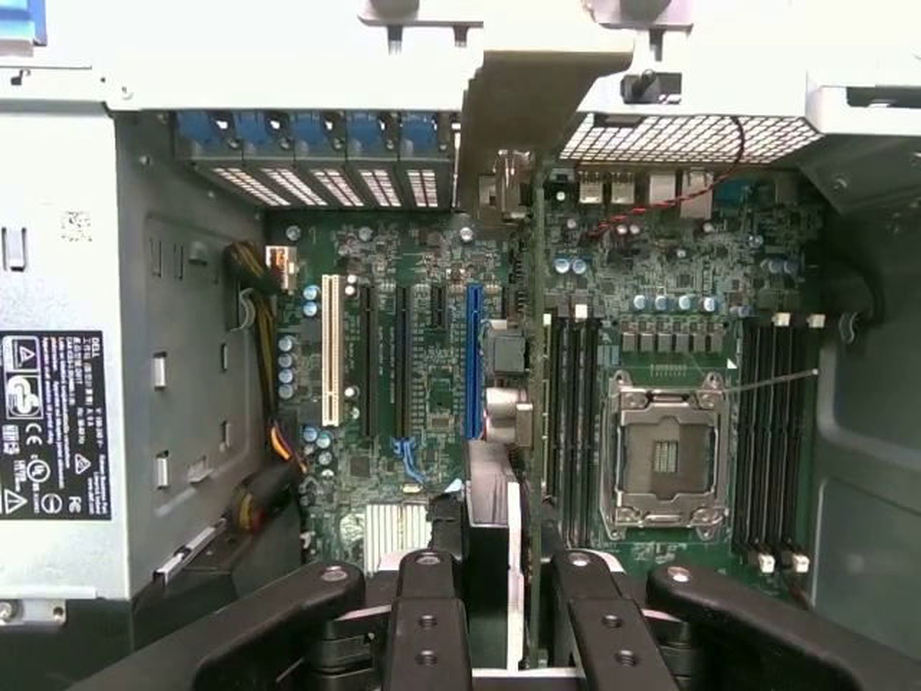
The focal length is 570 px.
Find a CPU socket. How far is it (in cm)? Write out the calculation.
Location: (667, 435)
Endpoints: (662, 527), (665, 389)
Span in the image = √((665 - 662)² + (527 - 389)²) = 138 px
Physical span ≈ 8.3 cm
Distance = focal length × physical span / span in the image = 570 × 8.3 / 138 = 34.3 cm
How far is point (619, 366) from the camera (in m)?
0.334
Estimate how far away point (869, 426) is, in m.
0.298
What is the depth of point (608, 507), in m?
0.338
